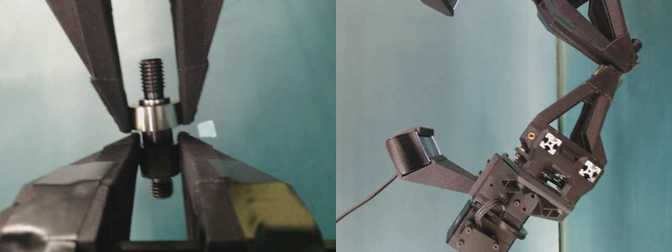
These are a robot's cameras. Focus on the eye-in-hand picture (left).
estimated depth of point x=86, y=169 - 4 inches
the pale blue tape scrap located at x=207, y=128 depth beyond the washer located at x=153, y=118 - 4 inches
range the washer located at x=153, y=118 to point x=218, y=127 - 4 inches
